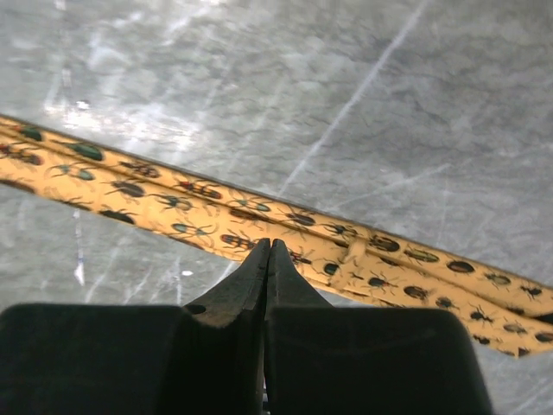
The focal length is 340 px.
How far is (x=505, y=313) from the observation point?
0.288m

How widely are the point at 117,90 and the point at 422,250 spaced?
24.3cm

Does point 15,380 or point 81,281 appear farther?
point 81,281

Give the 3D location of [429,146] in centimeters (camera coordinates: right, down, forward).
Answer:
(10.0, -4.0, 23.0)

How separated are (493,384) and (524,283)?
141 mm

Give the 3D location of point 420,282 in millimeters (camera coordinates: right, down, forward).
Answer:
(112, 62, 275)

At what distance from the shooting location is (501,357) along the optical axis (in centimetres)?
33.0

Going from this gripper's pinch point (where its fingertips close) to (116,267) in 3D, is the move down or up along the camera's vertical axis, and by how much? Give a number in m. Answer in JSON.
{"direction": "down", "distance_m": 0.031}

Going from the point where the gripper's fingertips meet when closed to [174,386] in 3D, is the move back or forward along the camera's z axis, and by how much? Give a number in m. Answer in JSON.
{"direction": "back", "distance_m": 0.116}

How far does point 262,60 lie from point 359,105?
0.066 m

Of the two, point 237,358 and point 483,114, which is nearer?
point 237,358

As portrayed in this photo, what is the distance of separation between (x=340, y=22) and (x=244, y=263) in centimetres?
15.6

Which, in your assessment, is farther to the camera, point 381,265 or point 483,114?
point 381,265

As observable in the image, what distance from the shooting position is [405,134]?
0.225m

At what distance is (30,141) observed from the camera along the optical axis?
220 mm

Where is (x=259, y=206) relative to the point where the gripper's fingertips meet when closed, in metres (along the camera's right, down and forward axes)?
(-0.011, -0.018, 0.093)

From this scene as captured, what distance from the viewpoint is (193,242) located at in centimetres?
24.9

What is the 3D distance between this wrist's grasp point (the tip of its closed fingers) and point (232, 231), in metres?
0.100

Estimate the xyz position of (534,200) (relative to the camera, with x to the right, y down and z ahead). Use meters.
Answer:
(0.187, -0.004, 0.250)

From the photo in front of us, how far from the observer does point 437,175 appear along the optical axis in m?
0.239

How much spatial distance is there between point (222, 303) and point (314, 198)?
0.571 ft

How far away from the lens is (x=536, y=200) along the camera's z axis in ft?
0.819

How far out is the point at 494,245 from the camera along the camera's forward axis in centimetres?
26.8

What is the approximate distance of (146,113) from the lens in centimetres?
21.7

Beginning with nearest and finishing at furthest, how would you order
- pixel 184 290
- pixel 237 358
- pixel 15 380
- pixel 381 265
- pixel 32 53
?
pixel 15 380 < pixel 237 358 < pixel 32 53 < pixel 381 265 < pixel 184 290

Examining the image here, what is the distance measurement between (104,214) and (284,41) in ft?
0.546

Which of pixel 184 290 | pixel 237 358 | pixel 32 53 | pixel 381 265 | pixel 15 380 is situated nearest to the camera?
pixel 15 380
